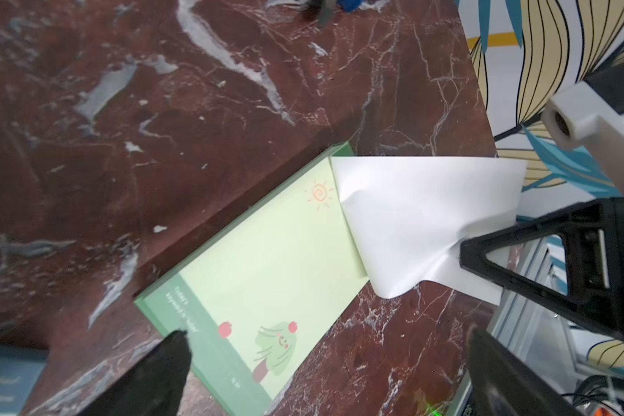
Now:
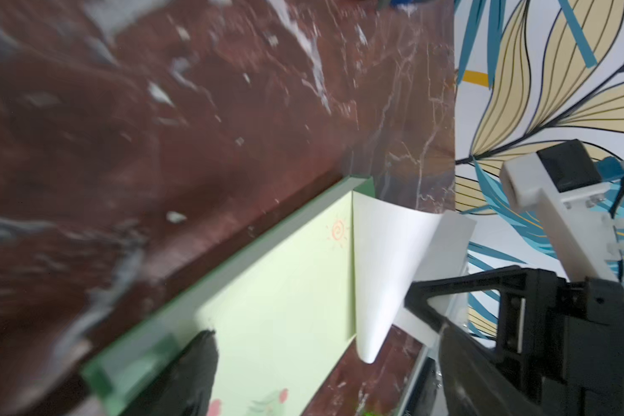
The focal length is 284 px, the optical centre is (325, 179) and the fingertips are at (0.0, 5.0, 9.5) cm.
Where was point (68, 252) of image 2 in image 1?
[88, 258]
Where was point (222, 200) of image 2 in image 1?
[196, 211]
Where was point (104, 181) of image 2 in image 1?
[103, 211]
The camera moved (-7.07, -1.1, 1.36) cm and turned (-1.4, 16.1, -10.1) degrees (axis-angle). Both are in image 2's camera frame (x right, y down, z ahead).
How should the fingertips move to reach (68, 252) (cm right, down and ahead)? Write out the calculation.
Same point in image 1: (88, 258)
Lens distortion: small
Corrected for the turn = (88, 258) rotated by (1.4, -16.1, 10.1) degrees = (-108, 212)
Shift in x = -108 - 68 = -176 px
Pixels from centre = -108 - 325 = -433 px
Depth = (focal length * move right - pixels from centre * move ahead) / shift = (284 * (-7.07) - (-433) * 1.36) / (-176) = (-2007.88 - (-588.88)) / (-176) = -1419 / (-176) = 8.1 cm
Right of the camera ~ -7.3 cm
Down from the camera ~ 1.9 cm
Offset = (right, down, depth) - fingertips = (-7.3, 1.9, 8.1) - (0.0, 5.0, 9.5) = (-7.3, -3.1, -1.4) cm
If I closed now, would that point be between the fingertips? no
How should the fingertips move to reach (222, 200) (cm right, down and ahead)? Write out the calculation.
Same point in image 1: (196, 211)
Lens distortion: small
Corrected for the turn = (196, 211) rotated by (1.4, -16.1, 10.1) degrees = (79, 174)
Shift in x = 79 - 222 = -143 px
Pixels from centre = 79 - 325 = -246 px
Depth = (focal length * move right - pixels from centre * move ahead) / shift = (284 * (-7.07) - (-246) * 1.36) / (-143) = (-2007.88 - (-334.56)) / (-143) = -1673.32 / (-143) = 11.7 cm
Right of the camera = (x - centre x) * depth / focal length = (222 - 325) * 11.7 / 284 = -4.2 cm
Down from the camera = (y - centre y) * depth / focal length = (200 - 179) * 11.7 / 284 = 0.9 cm
Offset = (right, down, depth) - fingertips = (-4.2, 0.9, 11.7) - (0.0, 5.0, 9.5) = (-4.2, -4.1, 2.2) cm
If I closed now, would that point be between the fingertips? no
